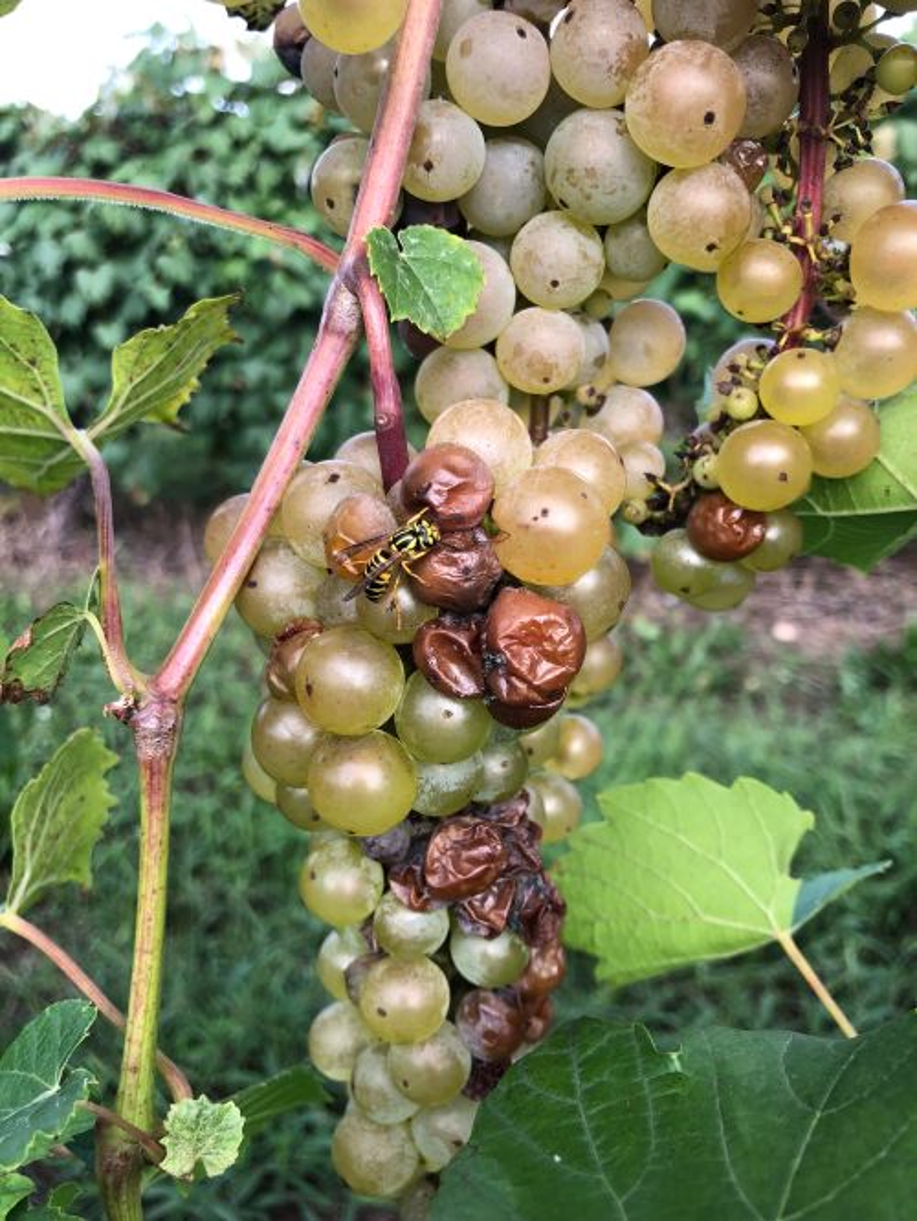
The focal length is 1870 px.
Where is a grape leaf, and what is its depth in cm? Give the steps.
Pixel: (686, 873)
Edge pixels: (569, 902), (877, 866)
Span in pixels = √((877 − 569)² + (902 − 866)²) = 310 px
Real span ≈ 5.6 cm
Distance = focal length × real span / span in pixels = 1870 × 5.6 / 310 = 33.8 cm
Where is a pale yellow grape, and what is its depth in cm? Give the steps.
Pixel: (684, 103)
Edge pixels: (661, 162), (710, 44)
Span in pixels = √((710 − 661)² + (162 − 44)²) = 128 px
Real span ≈ 1.6 cm
Distance = focal length × real span / span in pixels = 1870 × 1.6 / 128 = 23.4 cm
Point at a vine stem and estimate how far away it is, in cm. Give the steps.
Pixel: (815, 983)
Edge pixels: (780, 934), (853, 1038)
Span in pixels = √((853 − 780)² + (1038 − 934)²) = 127 px
Real span ≈ 2.2 cm
Distance = focal length × real span / span in pixels = 1870 × 2.2 / 127 = 32.4 cm
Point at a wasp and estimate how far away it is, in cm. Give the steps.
Pixel: (393, 556)
Edge pixels: (345, 600), (431, 521)
Span in pixels = √((431 − 345)² + (600 − 521)²) = 117 px
Real span ≈ 1.4 cm
Distance = focal length × real span / span in pixels = 1870 × 1.4 / 117 = 22.4 cm
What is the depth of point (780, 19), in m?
0.25
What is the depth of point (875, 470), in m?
0.28
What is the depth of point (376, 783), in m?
0.23
